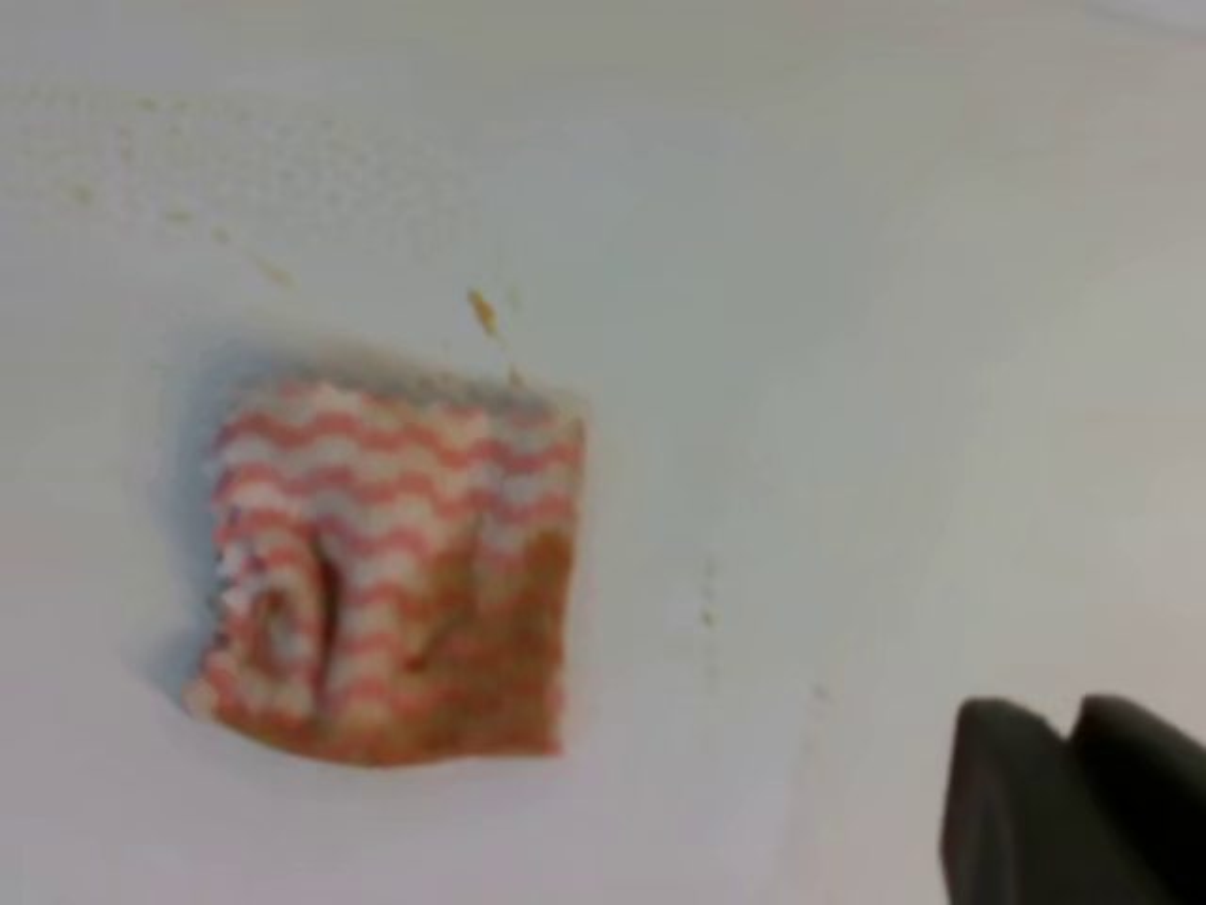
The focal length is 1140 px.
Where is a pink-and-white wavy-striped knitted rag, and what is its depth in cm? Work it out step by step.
Location: (396, 532)
Edge pixels: (366, 764), (403, 398)
Size in the image = √((403 − 366)² + (764 − 398)²) = 368 px
True size ≈ 10.4 cm
Depth = focal length × true size ÷ size in the image = 1140 × 10.4 ÷ 368 = 32.2 cm
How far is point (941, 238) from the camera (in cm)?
38.5
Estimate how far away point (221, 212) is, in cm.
34.2
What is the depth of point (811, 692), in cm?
35.0
